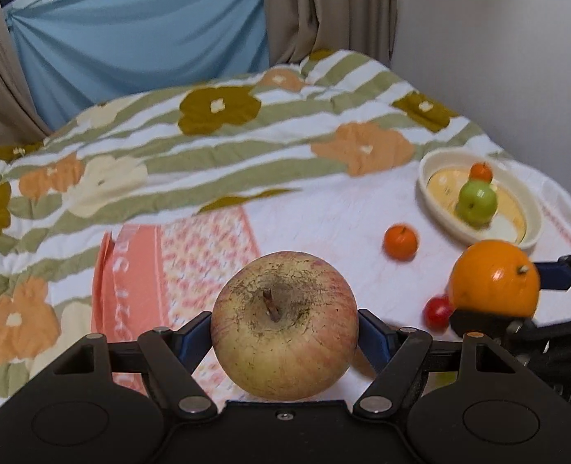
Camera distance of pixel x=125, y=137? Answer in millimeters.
approximately 841 millimetres
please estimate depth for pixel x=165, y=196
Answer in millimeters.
approximately 691 millimetres
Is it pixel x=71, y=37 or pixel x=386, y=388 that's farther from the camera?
pixel x=71, y=37
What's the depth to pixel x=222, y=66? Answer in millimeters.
approximately 1297 millimetres
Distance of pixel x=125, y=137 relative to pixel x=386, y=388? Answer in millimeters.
approximately 998 millimetres
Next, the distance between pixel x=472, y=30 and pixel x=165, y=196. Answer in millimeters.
approximately 1217 millimetres
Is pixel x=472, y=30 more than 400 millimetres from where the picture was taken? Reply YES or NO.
YES
